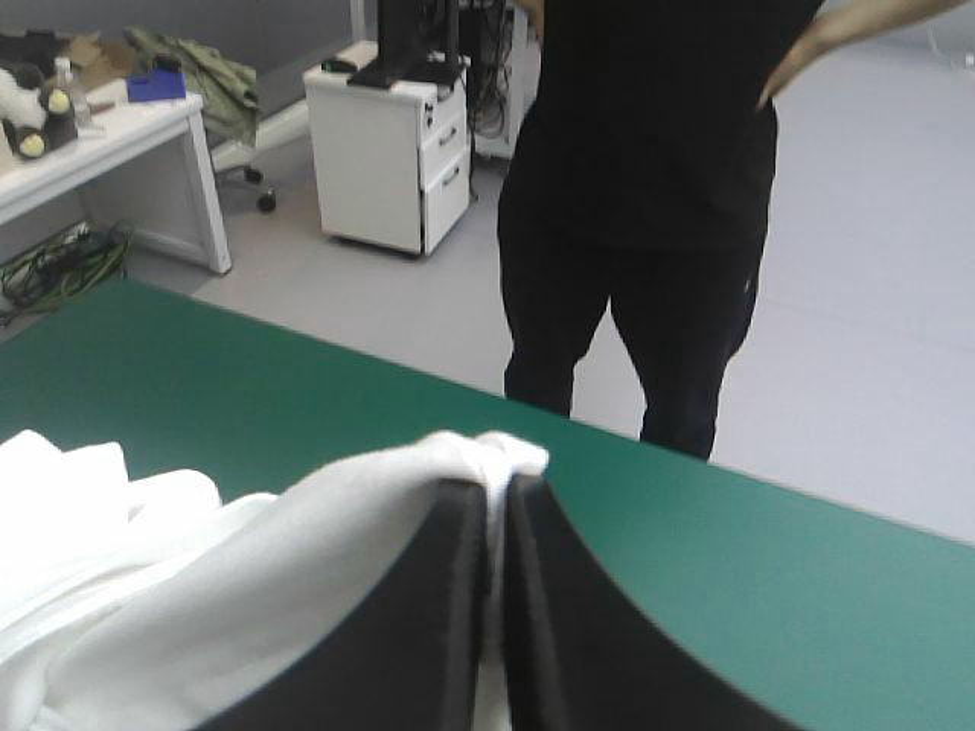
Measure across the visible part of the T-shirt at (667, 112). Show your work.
Actual size ≈ 32.7 cm
Endpoints: (540, 85), (775, 136)
Size in the image = sqrt((775 - 540)^2 + (136 - 85)^2) = 240 px
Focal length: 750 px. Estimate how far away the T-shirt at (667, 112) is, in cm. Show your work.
Distance = focal length * actual size / size in the image = 750 * 32.7 / 240 = 102.2 cm
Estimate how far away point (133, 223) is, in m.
2.636
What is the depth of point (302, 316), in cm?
237.8
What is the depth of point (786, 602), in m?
0.683
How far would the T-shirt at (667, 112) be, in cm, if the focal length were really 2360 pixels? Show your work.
Distance = focal length * actual size / size in the image = 2360 * 32.7 / 240 = 321.6 cm
